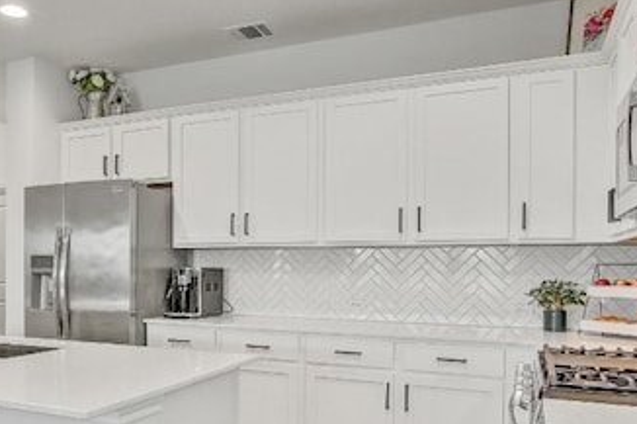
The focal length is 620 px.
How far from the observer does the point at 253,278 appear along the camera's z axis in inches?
167

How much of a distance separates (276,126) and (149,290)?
4.31 feet

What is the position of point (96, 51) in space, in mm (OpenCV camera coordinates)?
(-1551, -1109, 4274)

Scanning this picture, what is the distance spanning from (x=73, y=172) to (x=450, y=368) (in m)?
2.94

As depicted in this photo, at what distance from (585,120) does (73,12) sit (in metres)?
2.88

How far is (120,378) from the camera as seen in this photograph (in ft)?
5.91

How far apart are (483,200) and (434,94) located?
2.12 feet

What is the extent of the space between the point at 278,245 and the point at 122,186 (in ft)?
3.44

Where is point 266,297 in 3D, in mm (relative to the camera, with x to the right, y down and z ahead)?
(-362, 591, 4185)

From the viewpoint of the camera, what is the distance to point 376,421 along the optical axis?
329 centimetres

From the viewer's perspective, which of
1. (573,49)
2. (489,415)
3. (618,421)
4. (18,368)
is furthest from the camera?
(573,49)

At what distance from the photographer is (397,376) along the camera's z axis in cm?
327

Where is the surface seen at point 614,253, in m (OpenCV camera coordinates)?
(1.56, 0.23, 3.52)

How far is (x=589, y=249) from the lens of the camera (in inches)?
141

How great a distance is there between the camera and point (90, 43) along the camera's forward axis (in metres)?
4.12

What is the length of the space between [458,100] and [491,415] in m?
1.67

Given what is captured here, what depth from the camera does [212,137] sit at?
4.05 meters

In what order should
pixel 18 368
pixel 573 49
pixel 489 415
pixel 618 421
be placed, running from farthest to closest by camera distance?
pixel 573 49, pixel 489 415, pixel 18 368, pixel 618 421

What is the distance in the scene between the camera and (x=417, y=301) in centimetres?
383

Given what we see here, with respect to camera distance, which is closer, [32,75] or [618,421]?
[618,421]

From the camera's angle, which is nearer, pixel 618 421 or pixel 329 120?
pixel 618 421

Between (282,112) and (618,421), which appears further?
(282,112)

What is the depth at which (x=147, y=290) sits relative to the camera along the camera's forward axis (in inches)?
151
